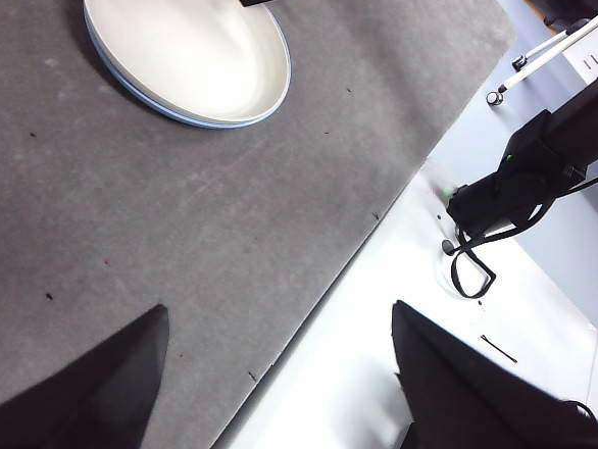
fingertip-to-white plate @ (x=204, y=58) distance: 38 cm.
